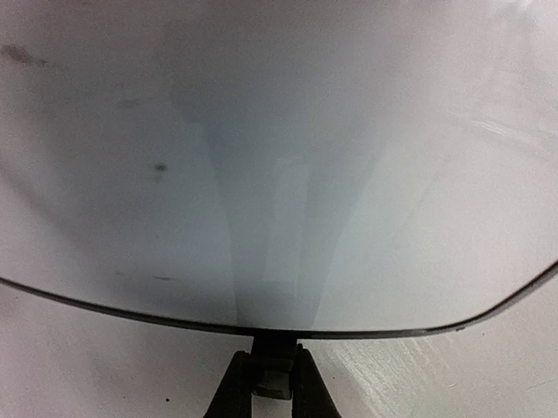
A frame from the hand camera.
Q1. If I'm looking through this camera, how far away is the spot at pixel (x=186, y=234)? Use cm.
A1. approx. 11.2 cm

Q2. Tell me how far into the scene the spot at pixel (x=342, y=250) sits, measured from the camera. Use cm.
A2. approx. 11.0 cm

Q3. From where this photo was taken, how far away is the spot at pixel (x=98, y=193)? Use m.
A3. approx. 0.114 m

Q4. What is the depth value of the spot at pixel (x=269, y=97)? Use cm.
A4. approx. 11.8 cm

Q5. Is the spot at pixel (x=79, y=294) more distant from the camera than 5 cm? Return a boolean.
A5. true

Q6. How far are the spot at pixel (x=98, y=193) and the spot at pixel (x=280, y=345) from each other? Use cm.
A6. approx. 9.5 cm

